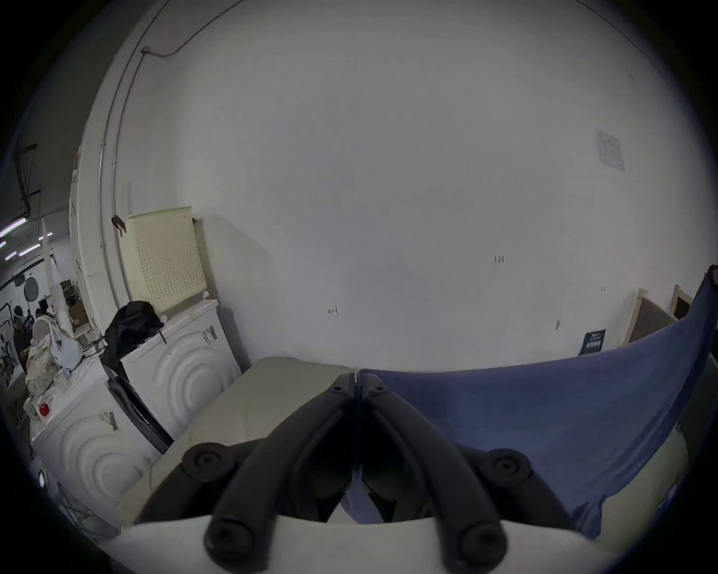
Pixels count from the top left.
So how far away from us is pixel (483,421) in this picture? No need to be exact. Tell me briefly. Around 53 centimeters.
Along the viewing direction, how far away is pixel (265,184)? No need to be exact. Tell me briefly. Somewhere near 74 centimeters.
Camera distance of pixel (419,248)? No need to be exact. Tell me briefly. Roughly 69 centimeters.
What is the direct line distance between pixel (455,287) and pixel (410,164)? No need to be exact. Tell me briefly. approx 45 centimeters
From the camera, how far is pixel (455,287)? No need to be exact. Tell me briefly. Somewhere near 70 centimeters.
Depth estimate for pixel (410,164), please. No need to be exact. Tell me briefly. 60 centimeters from the camera.
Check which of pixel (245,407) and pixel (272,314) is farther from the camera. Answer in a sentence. I'd go with pixel (272,314).
